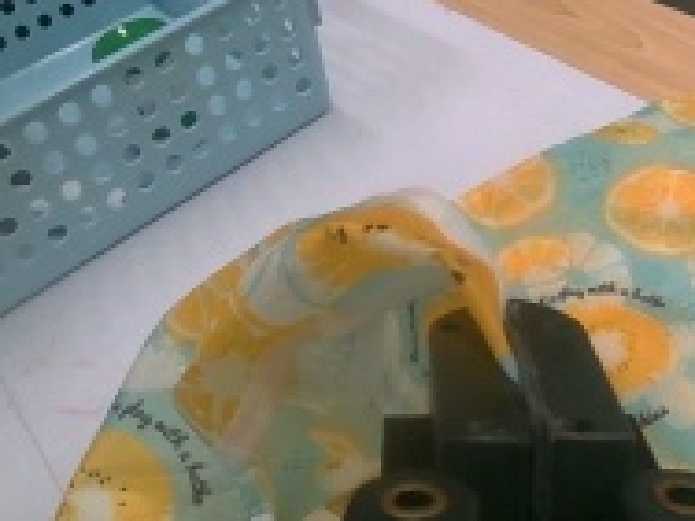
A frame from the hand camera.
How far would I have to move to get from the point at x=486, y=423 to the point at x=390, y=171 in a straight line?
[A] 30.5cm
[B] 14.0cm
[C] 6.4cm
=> A
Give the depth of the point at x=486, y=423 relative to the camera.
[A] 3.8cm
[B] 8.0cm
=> B
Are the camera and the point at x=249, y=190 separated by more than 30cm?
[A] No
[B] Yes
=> B
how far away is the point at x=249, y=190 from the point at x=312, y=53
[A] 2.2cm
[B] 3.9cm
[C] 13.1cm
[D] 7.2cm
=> D
